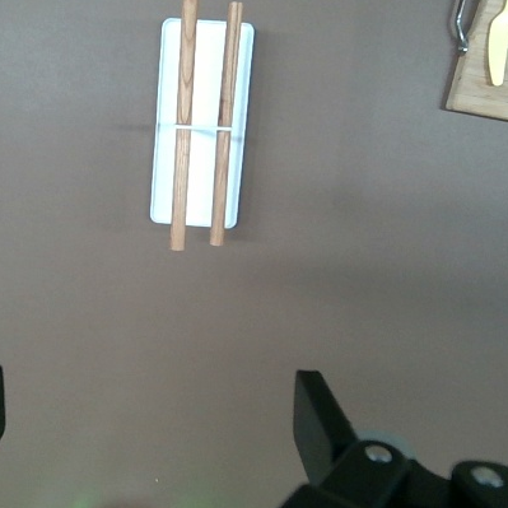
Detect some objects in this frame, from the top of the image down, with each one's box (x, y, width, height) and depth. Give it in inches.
wooden stick: [210, 1, 33, 245]; 18.5 in
white rectangular tray: [150, 18, 105, 210]; 22.4 in

